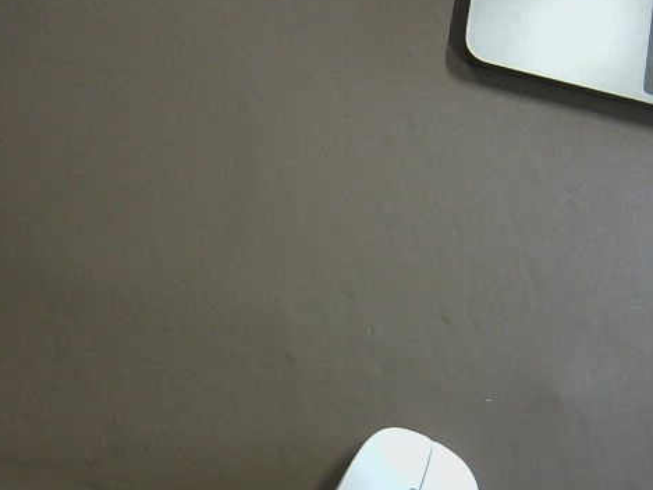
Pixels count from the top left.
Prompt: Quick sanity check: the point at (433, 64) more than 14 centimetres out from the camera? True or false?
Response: true

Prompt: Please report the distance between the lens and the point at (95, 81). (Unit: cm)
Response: 26.2

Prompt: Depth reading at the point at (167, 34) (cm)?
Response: 26.8

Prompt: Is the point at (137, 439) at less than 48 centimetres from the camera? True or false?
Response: true

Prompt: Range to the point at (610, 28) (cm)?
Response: 29.0

